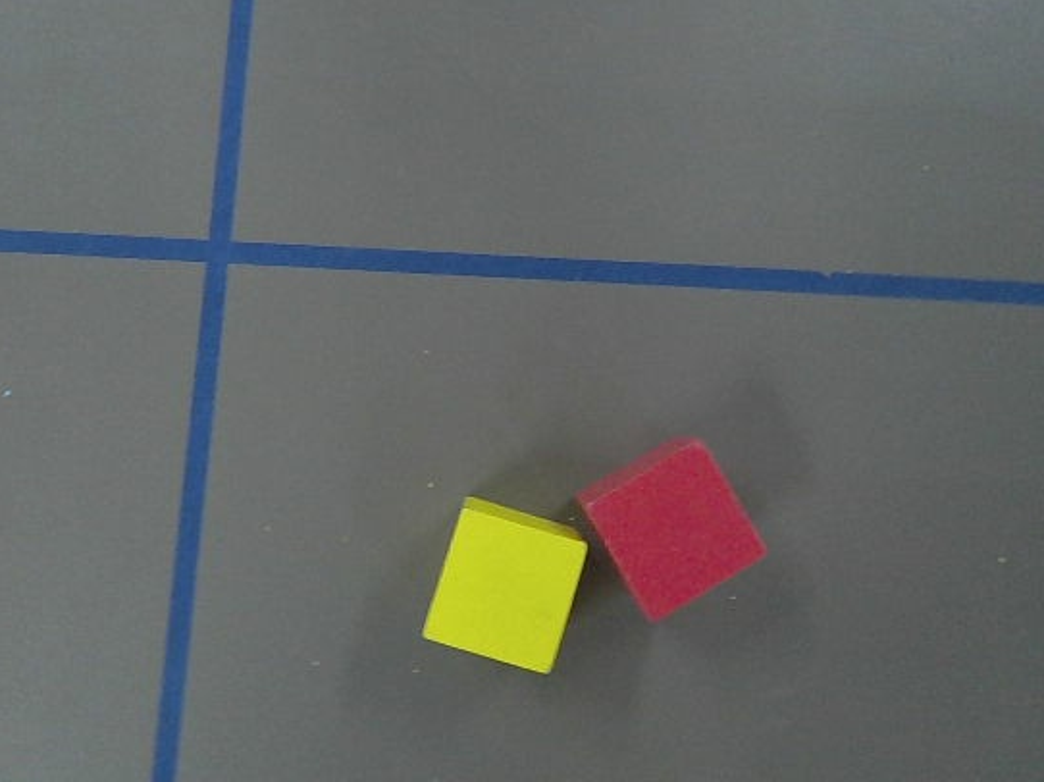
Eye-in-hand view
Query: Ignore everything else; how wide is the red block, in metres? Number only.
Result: 0.049
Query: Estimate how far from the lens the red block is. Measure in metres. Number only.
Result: 0.320
